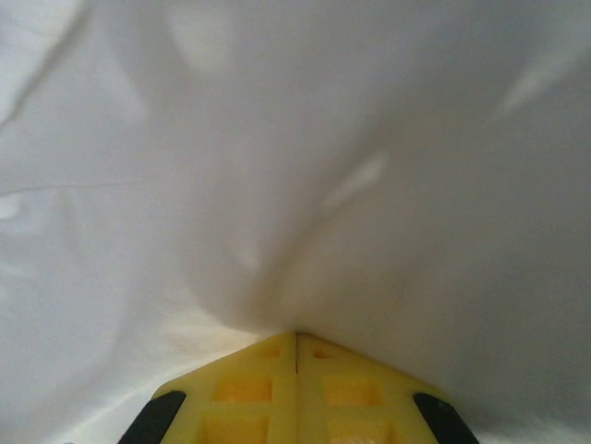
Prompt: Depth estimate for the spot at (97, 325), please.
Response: Roughly 12.0cm

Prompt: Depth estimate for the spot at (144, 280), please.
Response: Roughly 10.6cm

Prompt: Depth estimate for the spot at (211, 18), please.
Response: Roughly 6.5cm

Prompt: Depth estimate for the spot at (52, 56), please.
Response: Roughly 8.6cm

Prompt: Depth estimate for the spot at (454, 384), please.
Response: Roughly 7.7cm

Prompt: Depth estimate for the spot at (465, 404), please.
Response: Roughly 7.8cm

